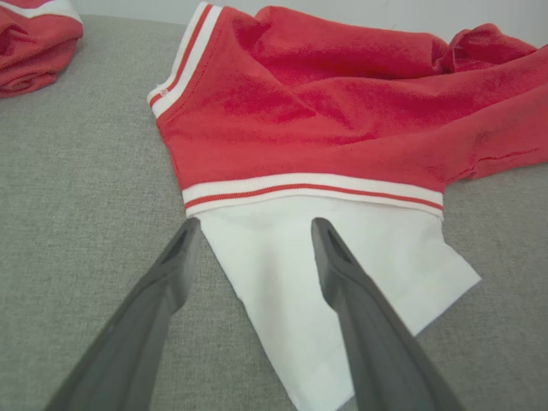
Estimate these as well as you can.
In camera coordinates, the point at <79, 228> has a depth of five inches.
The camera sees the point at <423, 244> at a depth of seven inches.
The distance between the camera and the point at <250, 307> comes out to five inches.
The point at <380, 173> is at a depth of seven inches.
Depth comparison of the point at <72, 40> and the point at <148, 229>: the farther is the point at <72, 40>.
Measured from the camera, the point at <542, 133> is nine inches away.
